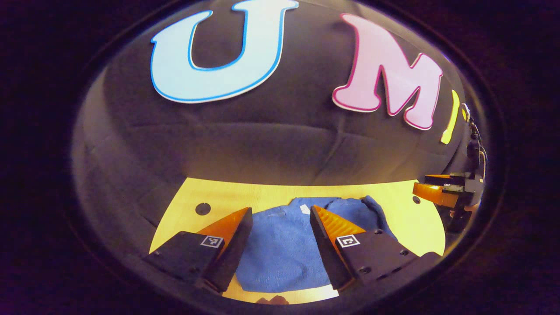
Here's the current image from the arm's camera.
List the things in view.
Blue cloth, table, large letters, dark backdrop, gripper fingers
How far from the spot at pixel column 274, row 110 is the blue garment at pixel column 282, row 253? Answer in centimetres.
about 36.4 cm
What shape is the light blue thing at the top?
It is shaped like the letter U.
State how much farther from the camera the small white tag at pixel column 305, row 209 is than the spot at pixel column 274, row 110. Answer in centimetres.
about 15.8 cm
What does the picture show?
A fisheye view of a gripper over a blue cloth on a light yellowish table, with large colorful letters on a dark backdrop behind it.
